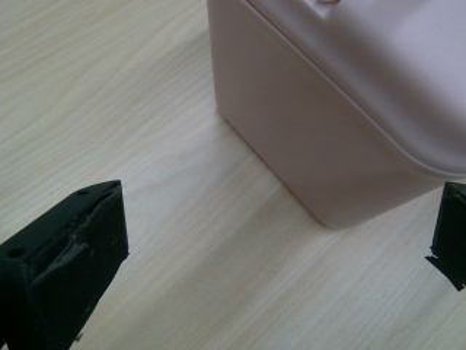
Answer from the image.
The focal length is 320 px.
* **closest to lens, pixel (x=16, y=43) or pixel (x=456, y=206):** pixel (x=456, y=206)
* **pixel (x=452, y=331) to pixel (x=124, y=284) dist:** 8.7 inches
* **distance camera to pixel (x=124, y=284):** 8.3 inches
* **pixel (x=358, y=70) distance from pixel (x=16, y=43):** 11.7 inches
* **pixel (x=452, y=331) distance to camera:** 8.0 inches
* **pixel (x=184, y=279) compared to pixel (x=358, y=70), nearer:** pixel (x=358, y=70)
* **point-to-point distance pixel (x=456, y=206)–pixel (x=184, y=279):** 6.8 inches
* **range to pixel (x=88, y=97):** 10.2 inches
